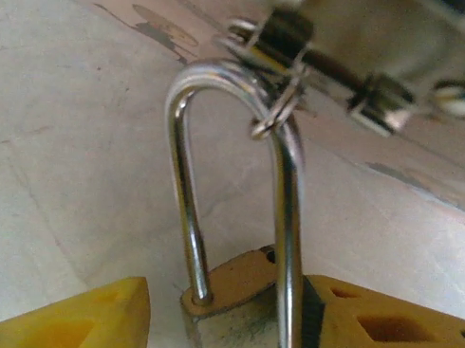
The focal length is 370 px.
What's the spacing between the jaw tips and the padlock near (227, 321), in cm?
1.2cm
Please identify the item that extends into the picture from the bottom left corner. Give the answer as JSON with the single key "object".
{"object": "gripper finger"}
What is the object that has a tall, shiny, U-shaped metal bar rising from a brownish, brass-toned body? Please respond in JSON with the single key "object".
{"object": "padlock"}
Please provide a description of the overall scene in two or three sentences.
A padlock with a long, shiny U-shaped shackle stands out in the middle of the view, with a small metal ring looped around the shackle and blurred metal hardware above it. Two yellow gripper fingers reach in from the lower corners. The background is a pale grey surface with brownish worn patches.
